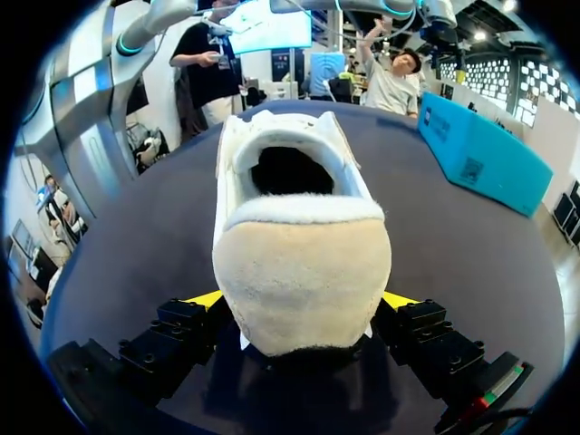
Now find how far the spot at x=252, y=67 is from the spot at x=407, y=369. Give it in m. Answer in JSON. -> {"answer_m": 4.890}
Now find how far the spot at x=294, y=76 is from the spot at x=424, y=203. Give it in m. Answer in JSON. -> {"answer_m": 4.734}
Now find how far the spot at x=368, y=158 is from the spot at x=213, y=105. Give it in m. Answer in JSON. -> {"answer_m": 1.174}
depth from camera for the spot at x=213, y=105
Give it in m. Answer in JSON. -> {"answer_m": 0.984}
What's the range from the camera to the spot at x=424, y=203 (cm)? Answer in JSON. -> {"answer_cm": 22.7}
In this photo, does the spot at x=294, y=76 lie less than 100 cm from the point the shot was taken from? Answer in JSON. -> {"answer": false}
